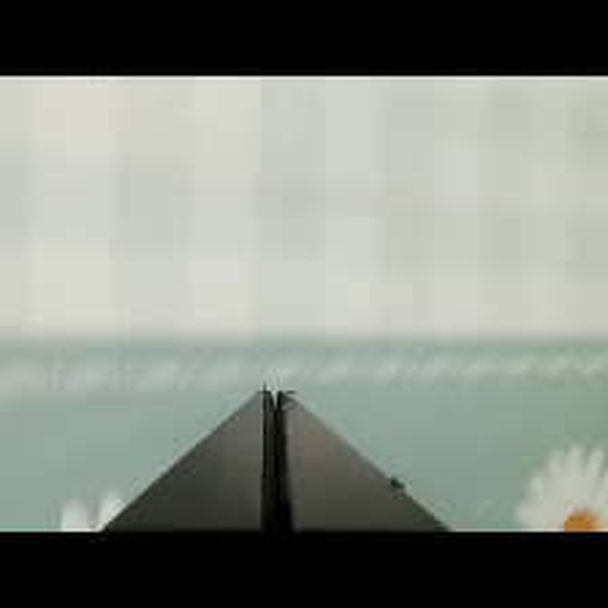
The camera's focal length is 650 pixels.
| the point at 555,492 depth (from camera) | 43.3 cm |
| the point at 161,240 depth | 33.1 cm |
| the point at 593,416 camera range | 45.3 cm |
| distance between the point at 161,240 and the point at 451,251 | 18.4 cm |
